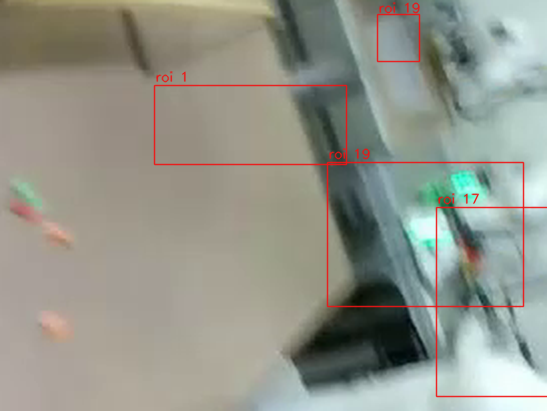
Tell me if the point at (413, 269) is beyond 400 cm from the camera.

No

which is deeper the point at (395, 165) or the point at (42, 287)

The point at (395, 165)

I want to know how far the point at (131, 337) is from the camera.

About 63.6 cm

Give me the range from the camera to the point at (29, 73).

About 60.8 cm

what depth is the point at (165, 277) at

About 70.9 cm

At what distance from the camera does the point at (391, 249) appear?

About 201.6 cm

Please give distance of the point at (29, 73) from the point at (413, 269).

About 155.7 cm

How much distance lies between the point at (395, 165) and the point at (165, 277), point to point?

About 150.4 cm

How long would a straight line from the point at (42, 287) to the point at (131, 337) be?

About 11.1 cm

